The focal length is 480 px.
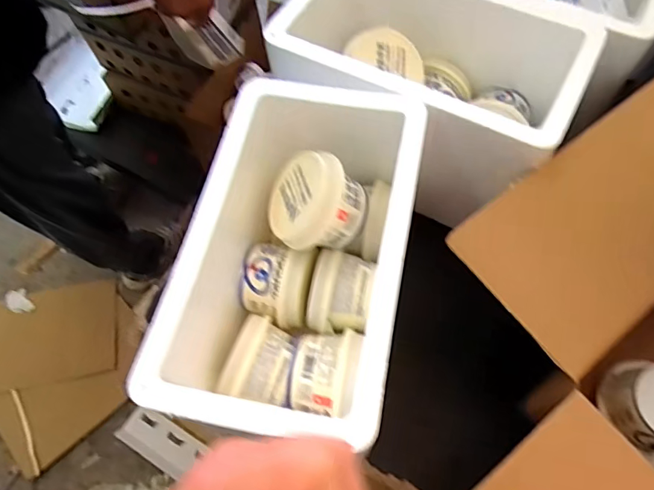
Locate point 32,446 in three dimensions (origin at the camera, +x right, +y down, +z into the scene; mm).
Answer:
(-728, 499, 1220)

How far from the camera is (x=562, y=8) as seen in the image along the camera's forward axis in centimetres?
45.5

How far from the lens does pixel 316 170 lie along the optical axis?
1.328ft

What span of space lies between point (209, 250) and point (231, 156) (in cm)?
8.1

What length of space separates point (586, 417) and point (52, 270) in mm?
1515

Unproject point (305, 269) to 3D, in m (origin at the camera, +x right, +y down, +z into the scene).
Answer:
(-0.019, 0.023, 0.433)

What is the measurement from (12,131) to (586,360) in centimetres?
83.8

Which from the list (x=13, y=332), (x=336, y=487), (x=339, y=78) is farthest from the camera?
(x=13, y=332)

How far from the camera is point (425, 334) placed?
50.1cm

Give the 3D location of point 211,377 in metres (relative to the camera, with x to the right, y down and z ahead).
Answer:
(-0.096, 0.110, 0.403)

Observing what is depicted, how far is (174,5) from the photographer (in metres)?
0.66

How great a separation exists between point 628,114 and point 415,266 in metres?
0.24

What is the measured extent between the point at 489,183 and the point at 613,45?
0.600 ft

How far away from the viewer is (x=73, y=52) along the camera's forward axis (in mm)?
1401

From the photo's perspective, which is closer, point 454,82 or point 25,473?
point 454,82

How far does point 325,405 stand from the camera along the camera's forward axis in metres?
0.39

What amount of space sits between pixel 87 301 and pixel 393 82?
4.194 ft

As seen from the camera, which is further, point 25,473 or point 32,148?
point 25,473

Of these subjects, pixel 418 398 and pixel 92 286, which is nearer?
pixel 418 398

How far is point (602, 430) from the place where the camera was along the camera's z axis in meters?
0.32

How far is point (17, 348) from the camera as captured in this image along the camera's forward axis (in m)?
1.35

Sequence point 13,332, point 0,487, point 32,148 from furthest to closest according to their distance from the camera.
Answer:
point 13,332 > point 0,487 > point 32,148

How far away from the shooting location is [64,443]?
1243mm
